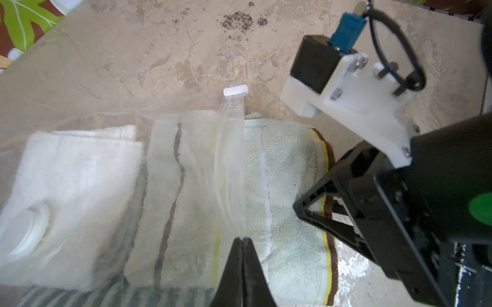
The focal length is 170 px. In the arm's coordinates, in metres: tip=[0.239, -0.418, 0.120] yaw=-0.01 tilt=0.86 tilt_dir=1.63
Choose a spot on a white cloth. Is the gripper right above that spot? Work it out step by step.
White cloth: at (77, 174)
Where the gripper would land: (251, 237)
Error right in the picture ≈ -0.187 m
Error up in the picture ≈ 0.060 m
Picture right, in the arm's axes = (cos(yaw), sin(yaw)) = (cos(-0.01), sin(-0.01)) = (1.000, -0.010)
Picture up, in the arm's axes = (-sin(yaw), cos(yaw)) = (0.010, 1.000)
Move = error right × picture right + error up × picture up = -0.187 × (1.000, -0.010) + 0.060 × (0.010, 1.000) = (-0.186, 0.062) m
Target = tip + move = (0.239, -0.418) + (-0.186, 0.062) = (0.053, -0.356) m
Distance to move = √((-0.186)² + 0.062²) = 0.196 m
Lined up (within 0.02 m)? 0.196 ≥ 0.02, so no
